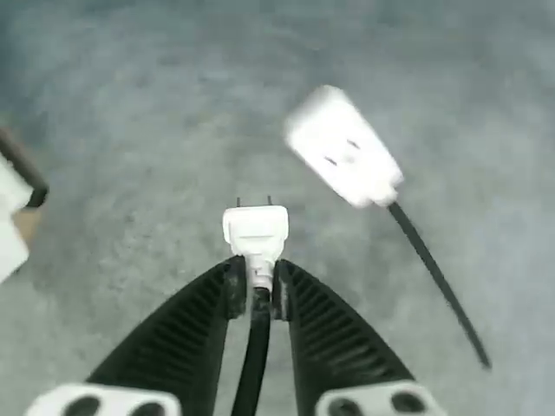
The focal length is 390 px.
Q: Quick one: depth of the surface at (81, 241)? Tell me briefly.
A: It's about 0.226 m away.
Q: Estimate, in the real 3D scene, the distance from the surface at (327, 79) to the surface at (512, 56). Tell me briefly.
A: Around 0.080 m.
Q: Checking: how far is the surface at (453, 50) from my camera right now? Tell me briefly.
A: About 0.171 m.
Q: Of the two, the surface at (327, 79) and the surface at (88, 389), which one is farther back? Tell me briefly.
A: It's the surface at (327, 79).
Q: Camera-to-surface at (512, 56) range? Tell me briefly.
A: About 0.170 m from the camera.
Q: What's the range from the camera to the surface at (536, 49)? Tell me briefly.
A: I'd estimate 0.168 m.
Q: what depth is the surface at (199, 152) at
Tell me briefly.
A: The surface at (199, 152) sits about 0.197 m away.
